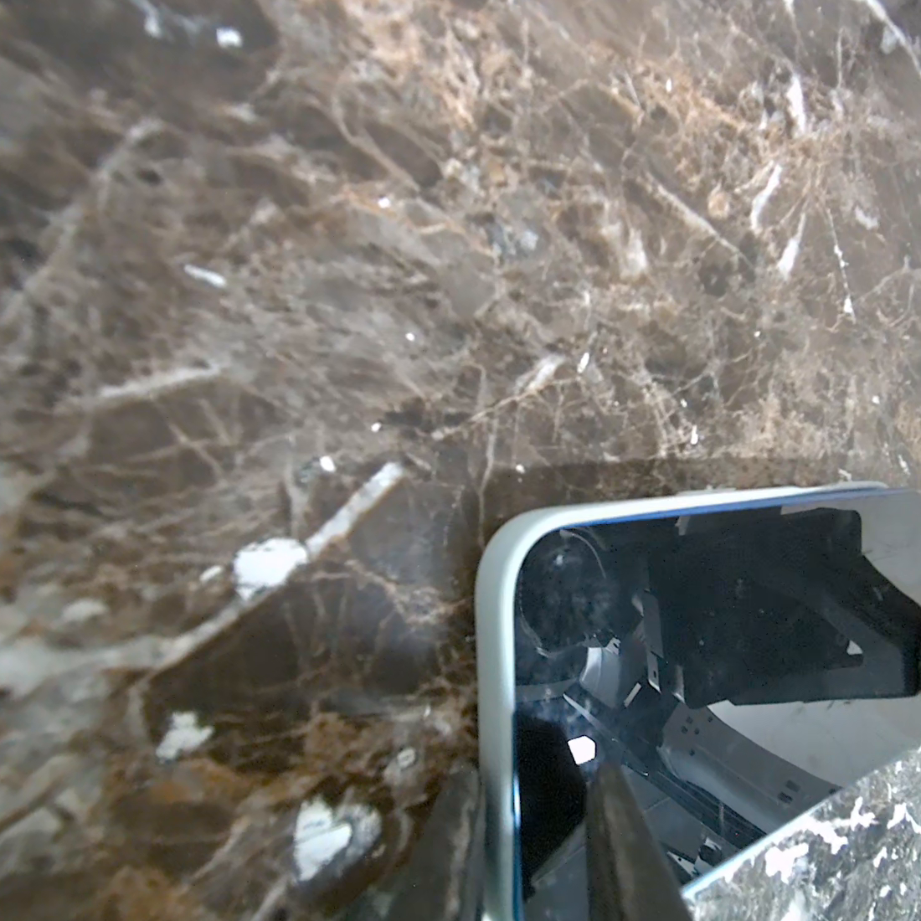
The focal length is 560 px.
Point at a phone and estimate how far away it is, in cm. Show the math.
Position in the image: (654, 660)
Endpoints: (697, 492), (714, 877)
Size in the image = sqrt((714 - 697)^2 + (877 - 492)^2) = 385 px
Physical size: about 7.7 cm
Distance from the camera = focal length * physical size / size in the image = 560 * 7.7 / 385 = 11.2 cm
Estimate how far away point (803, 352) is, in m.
0.164
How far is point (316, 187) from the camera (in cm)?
8.6
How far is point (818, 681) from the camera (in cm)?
14.0
